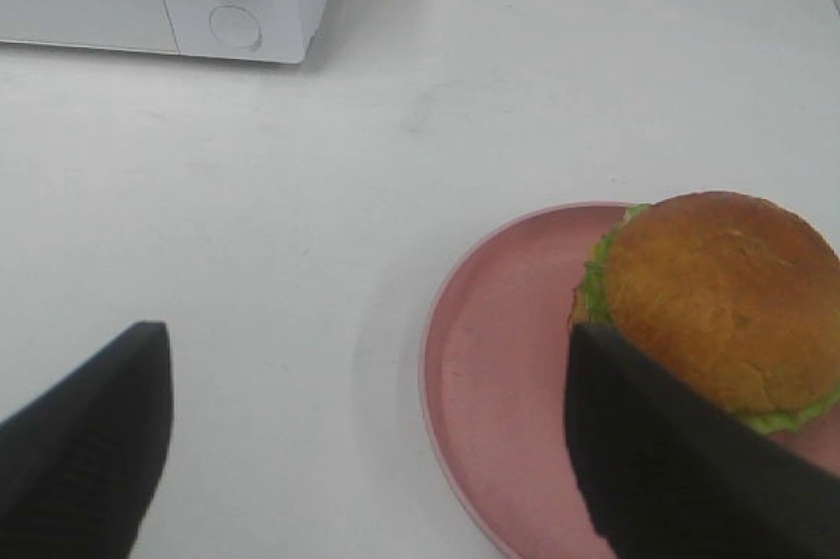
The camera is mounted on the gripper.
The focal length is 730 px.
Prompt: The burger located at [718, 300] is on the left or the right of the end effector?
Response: right

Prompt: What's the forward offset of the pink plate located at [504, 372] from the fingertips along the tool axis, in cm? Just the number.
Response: 21.7

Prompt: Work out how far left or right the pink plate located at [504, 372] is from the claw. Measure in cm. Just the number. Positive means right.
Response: 7.3

